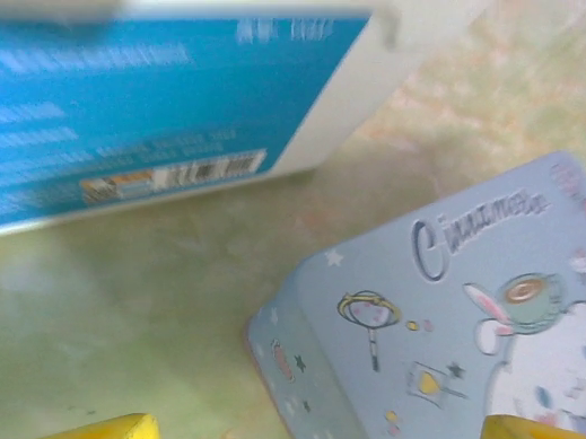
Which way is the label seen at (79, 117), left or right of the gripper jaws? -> left
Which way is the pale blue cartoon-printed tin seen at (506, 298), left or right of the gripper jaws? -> right
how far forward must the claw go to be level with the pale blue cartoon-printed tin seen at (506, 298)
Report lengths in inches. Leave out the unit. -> 3.0
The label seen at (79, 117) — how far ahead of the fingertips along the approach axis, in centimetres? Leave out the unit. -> 5.6
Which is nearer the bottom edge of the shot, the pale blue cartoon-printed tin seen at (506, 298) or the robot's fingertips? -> the robot's fingertips
